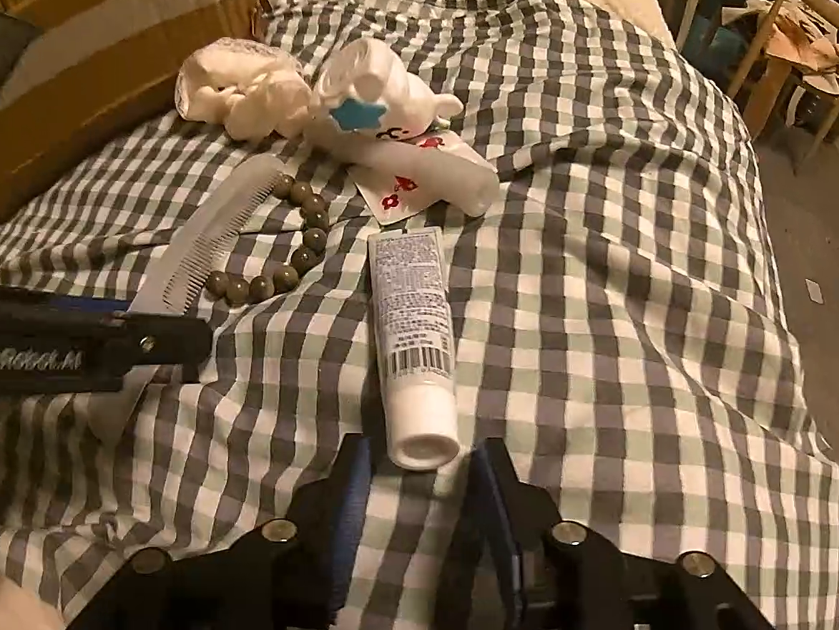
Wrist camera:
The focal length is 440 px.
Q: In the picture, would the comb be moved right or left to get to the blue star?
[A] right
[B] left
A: A
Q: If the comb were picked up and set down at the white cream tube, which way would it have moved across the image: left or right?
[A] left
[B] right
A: B
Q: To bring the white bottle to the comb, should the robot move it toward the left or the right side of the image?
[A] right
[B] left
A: B
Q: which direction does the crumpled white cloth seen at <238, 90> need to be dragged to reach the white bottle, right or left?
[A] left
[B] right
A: B
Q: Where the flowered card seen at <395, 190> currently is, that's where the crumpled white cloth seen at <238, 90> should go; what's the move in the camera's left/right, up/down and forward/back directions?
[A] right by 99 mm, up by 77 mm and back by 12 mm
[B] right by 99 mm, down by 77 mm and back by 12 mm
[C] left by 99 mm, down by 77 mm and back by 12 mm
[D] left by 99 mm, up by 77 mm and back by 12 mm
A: B
